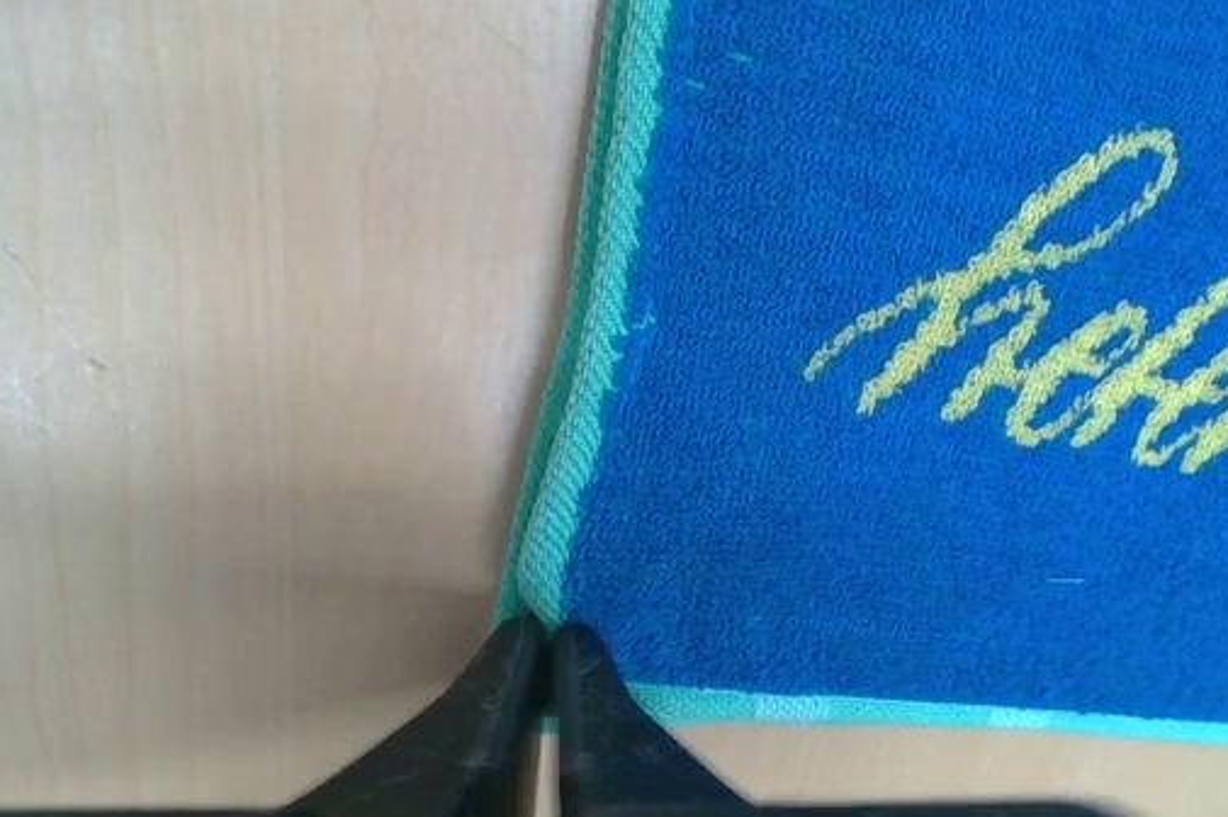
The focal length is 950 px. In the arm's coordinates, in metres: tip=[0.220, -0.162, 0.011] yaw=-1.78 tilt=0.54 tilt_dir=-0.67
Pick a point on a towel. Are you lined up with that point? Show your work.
Towel: pixel (949, 414)
Going straight down, the gripper lands at: (542, 627)
Gap right in the picture ≈ 0.065 m
Gap up in the picture ≈ 0.032 m
Picture right, in the arm's axes = (cos(yaw), sin(yaw)) = (cos(-1.78), sin(-1.78)) = (-0.208, -0.978)
Picture up, in the arm's axes = (-sin(yaw), cos(yaw)) = (0.978, -0.208)
Move = gap right × picture right + gap up × picture up = 0.065 × (-0.208, -0.978) + 0.032 × (0.978, -0.208) = (0.018, -0.070) m
New position = tip + move = (0.220, -0.162) + (0.018, -0.070) = (0.238, -0.232) m
Length of the move = √(0.018² + (-0.070)²) = 0.072 m
Lined up (within 0.02 m)? 0.072 ≥ 0.02, so no
